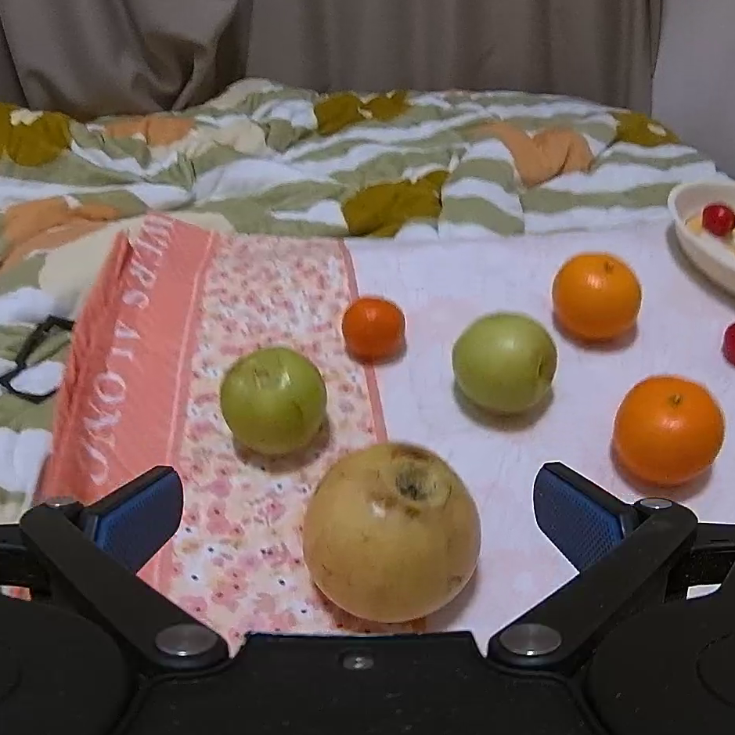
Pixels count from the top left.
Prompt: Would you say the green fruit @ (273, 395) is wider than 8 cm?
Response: no

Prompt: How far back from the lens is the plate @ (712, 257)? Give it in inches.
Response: 14.4 in or so.

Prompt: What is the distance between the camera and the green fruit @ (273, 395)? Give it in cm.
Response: Its depth is about 27.0 cm.

